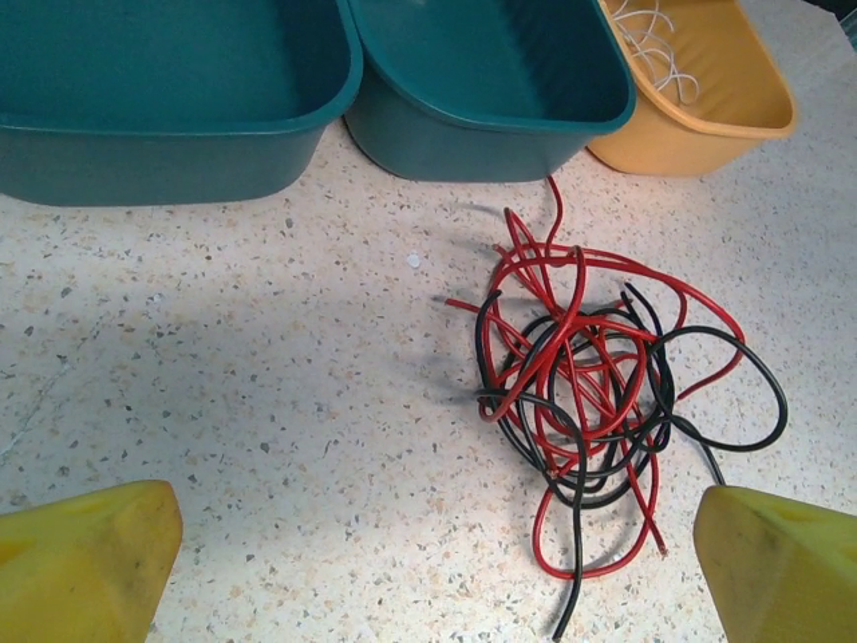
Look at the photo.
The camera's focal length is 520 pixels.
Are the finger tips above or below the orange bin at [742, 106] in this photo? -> below
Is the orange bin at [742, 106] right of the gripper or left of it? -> right
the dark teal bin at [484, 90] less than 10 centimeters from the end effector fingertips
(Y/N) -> N
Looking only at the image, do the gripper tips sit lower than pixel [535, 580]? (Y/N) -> N
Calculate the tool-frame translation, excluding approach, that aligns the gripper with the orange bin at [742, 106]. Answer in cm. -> right 23.0 centimeters, up 4.0 centimeters
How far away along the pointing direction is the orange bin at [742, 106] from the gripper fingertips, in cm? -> 35.9 centimeters
